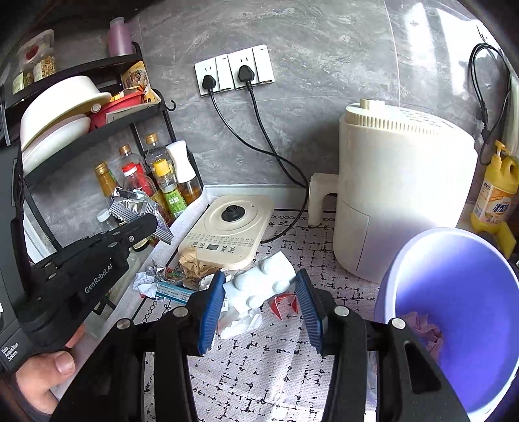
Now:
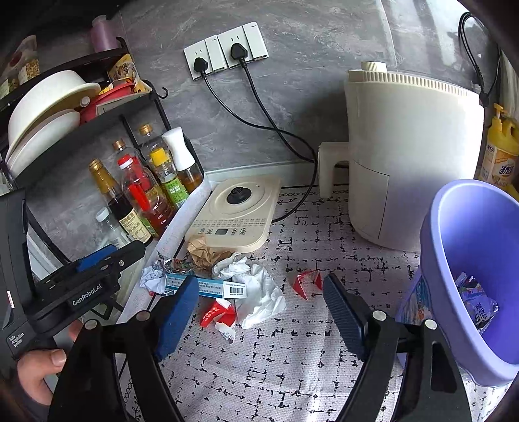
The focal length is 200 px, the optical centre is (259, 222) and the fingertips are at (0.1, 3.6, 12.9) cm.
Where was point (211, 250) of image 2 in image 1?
[201, 263]
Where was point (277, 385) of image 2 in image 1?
[245, 392]
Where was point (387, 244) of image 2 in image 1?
[365, 277]
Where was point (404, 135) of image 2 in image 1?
[389, 181]
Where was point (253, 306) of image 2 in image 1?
[232, 319]
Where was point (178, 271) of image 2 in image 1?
[169, 279]
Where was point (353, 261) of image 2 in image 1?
[330, 288]
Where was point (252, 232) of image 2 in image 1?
[240, 251]
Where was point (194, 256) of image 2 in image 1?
[185, 268]
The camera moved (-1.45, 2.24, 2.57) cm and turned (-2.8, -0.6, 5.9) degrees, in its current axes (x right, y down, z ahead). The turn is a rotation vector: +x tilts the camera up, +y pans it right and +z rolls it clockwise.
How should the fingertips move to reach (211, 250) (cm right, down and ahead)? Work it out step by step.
Same point in image 1: (201, 263)
Lens distortion: small
Corrected for the turn = (201, 263) rotated by (2.8, 0.6, -5.9) degrees = (208, 258)
Disparity in y = 258 - 250 = 8 px, too small to triangulate
Estimated depth ~ 35.1 cm
Right of the camera ~ -8.6 cm
Down from the camera ~ 4.9 cm
Offset = (right, down, depth) - fingertips = (-8.6, 4.9, 35.1) - (0.1, 3.6, 12.9) = (-8.7, 1.3, 22.2) cm
Between the fingers? no
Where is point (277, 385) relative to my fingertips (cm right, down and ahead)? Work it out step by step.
Same point in image 1: (245, 392)
Lens distortion: too large to triangulate
Estimated depth ~ 17.7 cm
Right of the camera ~ 2.2 cm
Down from the camera ~ 19.2 cm
Offset = (right, down, depth) - fingertips = (2.2, 19.2, 17.7) - (0.1, 3.6, 12.9) = (2.1, 15.6, 4.8) cm
Between the fingers? no
